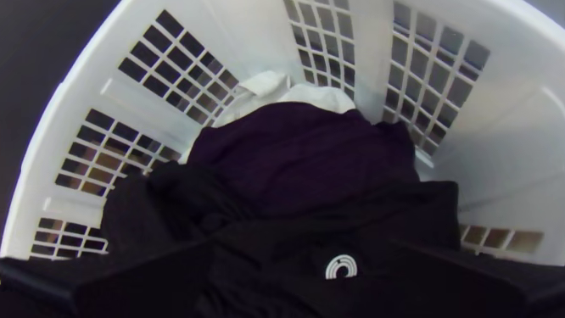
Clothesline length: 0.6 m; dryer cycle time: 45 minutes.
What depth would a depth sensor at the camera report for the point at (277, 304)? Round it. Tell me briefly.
Looks like 23 centimetres.
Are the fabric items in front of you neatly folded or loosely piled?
Loosely piled
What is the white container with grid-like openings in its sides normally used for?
Holding or carrying laundry
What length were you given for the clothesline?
The clothesline is 0.6 m long.
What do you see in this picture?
A white plastic basket with grid-like openings, seen from above, holds a loose pile of black, dark purple and white fabric items.
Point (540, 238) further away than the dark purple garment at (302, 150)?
No
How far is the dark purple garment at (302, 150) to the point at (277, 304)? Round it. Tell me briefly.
~13 centimetres
